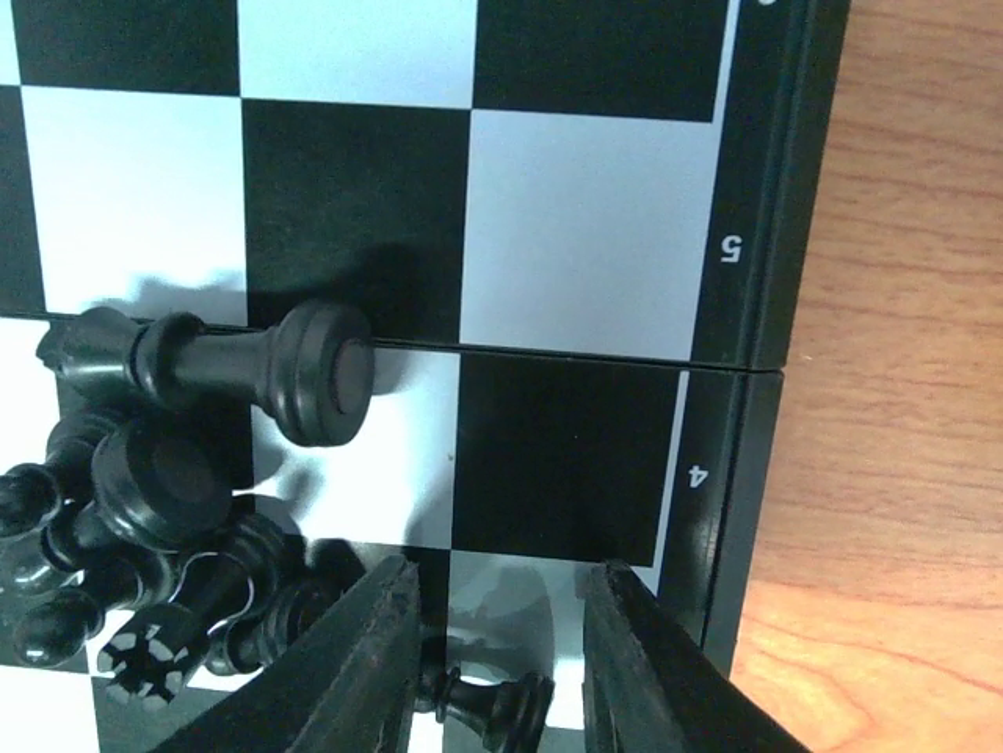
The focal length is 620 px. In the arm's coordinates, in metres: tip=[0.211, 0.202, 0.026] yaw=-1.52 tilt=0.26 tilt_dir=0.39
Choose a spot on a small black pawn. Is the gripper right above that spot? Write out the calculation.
Small black pawn: pixel (494, 700)
Going straight down, the gripper lands at: (510, 578)
Offset right in the picture ≈ -0.003 m
Offset up in the picture ≈ -0.018 m
Picture right, in the arm's axes = (cos(yaw), sin(yaw)) = (cos(-1.52), sin(-1.52)) = (0.051, -0.999)
Picture up, in the arm's axes = (-sin(yaw), cos(yaw)) = (0.999, 0.051)
Move = offset right * picture right + offset up * picture up = -0.003 * (0.051, -0.999) + (-0.018) * (0.999, 0.051) = (-0.018, 0.002) m
New position = tip + move = (0.211, 0.202) + (-0.018, 0.002) = (0.193, 0.204) m
Length of the move = sqrt((-0.018)^2 + 0.002^2) = 0.018 m
Lined up (within 0.02 m)? 0.018 < 0.02, so yes
